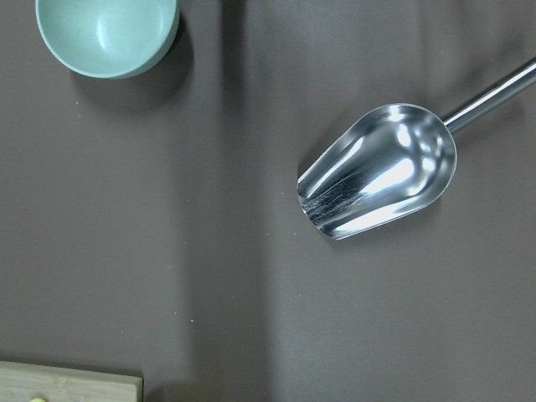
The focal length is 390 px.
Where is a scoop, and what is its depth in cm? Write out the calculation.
Location: (381, 171)
Endpoints: (406, 103), (442, 192)
Size in the image = sqrt((442 - 406)^2 + (192 - 103)^2) = 96 px
Physical size ≈ 8.5 cm
Depth = focal length * physical size / size in the image = 390 * 8.5 / 96 = 34.5 cm
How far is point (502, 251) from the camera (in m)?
0.371
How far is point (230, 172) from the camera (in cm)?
39.9
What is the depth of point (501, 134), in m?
0.366
